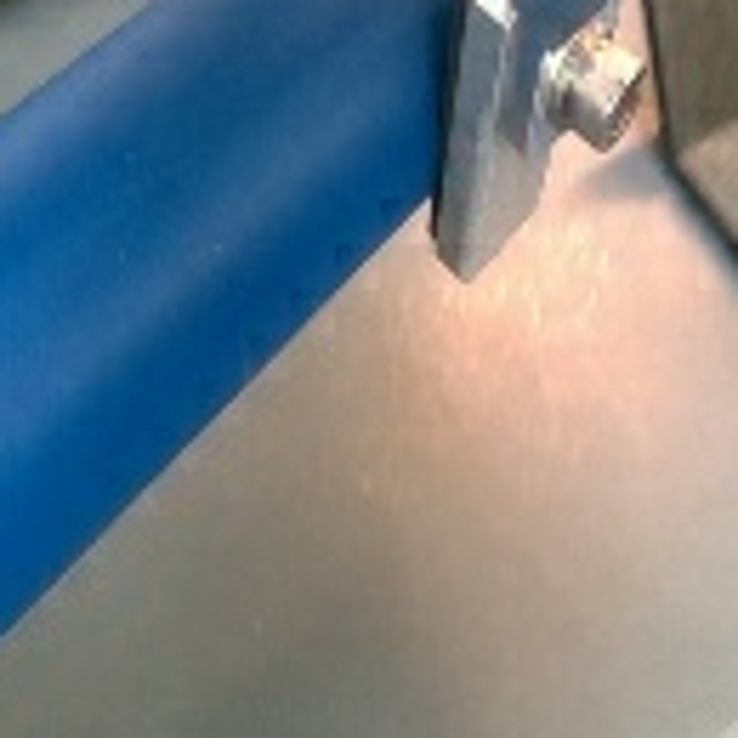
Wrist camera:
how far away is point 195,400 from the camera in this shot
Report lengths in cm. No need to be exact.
12 cm
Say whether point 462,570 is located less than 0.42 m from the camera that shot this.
yes
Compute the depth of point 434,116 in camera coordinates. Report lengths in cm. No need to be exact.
13 cm
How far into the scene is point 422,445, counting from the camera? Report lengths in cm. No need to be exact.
22 cm
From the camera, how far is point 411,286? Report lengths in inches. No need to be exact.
10 in
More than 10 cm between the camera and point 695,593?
yes
